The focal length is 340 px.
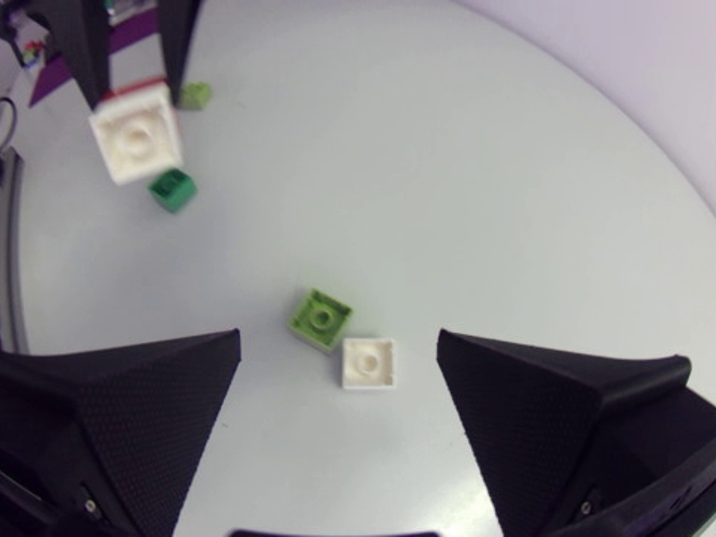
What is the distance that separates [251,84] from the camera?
35.4cm

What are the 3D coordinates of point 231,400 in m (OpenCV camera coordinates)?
(-0.083, 0.089, 0.203)

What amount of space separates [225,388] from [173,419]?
35 mm

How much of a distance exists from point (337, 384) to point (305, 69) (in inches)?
14.41

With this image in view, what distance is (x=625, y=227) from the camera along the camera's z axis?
0.29 m

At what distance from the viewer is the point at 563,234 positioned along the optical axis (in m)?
0.28

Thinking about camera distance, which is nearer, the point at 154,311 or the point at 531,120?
the point at 154,311

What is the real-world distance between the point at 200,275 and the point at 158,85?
6.45 inches

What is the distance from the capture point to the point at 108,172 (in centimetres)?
28.6

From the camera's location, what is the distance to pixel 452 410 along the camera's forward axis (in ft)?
0.68

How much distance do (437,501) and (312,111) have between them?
1.209ft

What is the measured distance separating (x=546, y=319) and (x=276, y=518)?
243mm

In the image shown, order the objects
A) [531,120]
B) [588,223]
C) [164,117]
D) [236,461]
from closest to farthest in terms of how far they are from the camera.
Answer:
[164,117]
[236,461]
[588,223]
[531,120]

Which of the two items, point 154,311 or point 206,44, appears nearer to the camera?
point 154,311

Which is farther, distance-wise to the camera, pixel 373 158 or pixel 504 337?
pixel 373 158

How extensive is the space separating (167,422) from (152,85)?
0.12m

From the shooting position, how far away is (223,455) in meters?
0.18

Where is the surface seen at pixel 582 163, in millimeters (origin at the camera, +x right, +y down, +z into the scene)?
(271, -121, 328)

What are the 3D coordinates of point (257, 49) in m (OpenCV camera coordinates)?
(-0.142, -0.311, 0.397)

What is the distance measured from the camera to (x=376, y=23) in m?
0.45

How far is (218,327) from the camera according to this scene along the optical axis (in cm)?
22.5

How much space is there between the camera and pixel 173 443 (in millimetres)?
67

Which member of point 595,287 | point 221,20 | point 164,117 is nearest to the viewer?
point 164,117
